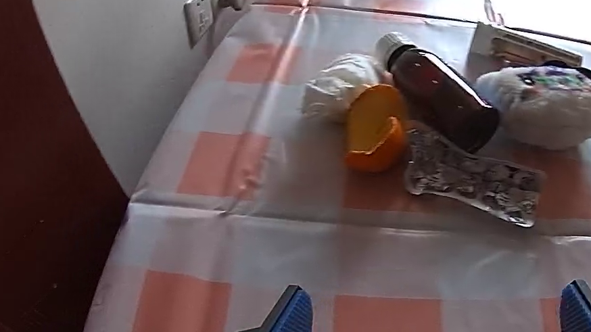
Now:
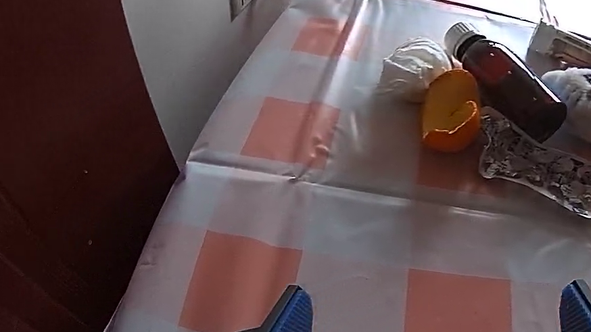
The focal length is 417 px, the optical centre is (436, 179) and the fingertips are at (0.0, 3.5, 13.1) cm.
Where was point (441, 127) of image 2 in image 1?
[359, 148]
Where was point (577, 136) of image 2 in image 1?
[516, 140]
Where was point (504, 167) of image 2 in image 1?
[435, 181]
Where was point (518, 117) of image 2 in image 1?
[447, 127]
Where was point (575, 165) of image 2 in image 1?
[511, 171]
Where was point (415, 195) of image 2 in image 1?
[342, 219]
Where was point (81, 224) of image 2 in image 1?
[43, 269]
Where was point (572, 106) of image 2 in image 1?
[505, 109]
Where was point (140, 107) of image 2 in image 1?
[85, 152]
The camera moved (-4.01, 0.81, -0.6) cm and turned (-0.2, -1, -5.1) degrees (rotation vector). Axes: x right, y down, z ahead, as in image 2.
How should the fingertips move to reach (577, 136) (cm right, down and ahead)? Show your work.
Match in image 1: (516, 140)
Lens distortion: too large to triangulate
Depth ≈ 28.9 cm
Right of the camera ≈ 10.3 cm
Down from the camera ≈ -3.1 cm
Offset = (right, down, depth) − fingertips = (10.3, -3.1, 28.9) − (0.0, 3.5, 13.1) = (10.3, -6.6, 15.8) cm
Between the fingers? no
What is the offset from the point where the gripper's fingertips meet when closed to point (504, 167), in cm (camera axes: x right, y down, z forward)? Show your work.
Match in image 1: (435, 181)
Lens distortion: small
With the camera's turn undone = (435, 181) rotated by (0.2, 1, 5.1) degrees = (442, 180)
Disparity in x = 442 − 504 = -62 px
Pixels from centre = 442 − 436 = 6 px
Depth = (focal length × move right − pixels from centre × move ahead) / disparity = (417 × (-4.01) − 6 × (-0.6)) / (-62) = (-1672.17 − (-3.6)) / (-62) = -1668.57 / (-62) = 26.9 cm
Right of the camera = (x − centre x) × depth / focal length = (504 − 436) × 26.9 / 417 = 4.4 cm
Down from the camera = (y − centre y) × depth / focal length = (167 − 179) × 26.9 / 417 = -0.8 cm
Offset = (right, down, depth) − fingertips = (4.4, -0.8, 26.9) − (0.0, 3.5, 13.1) = (4.4, -4.3, 13.8) cm
Between the fingers? no
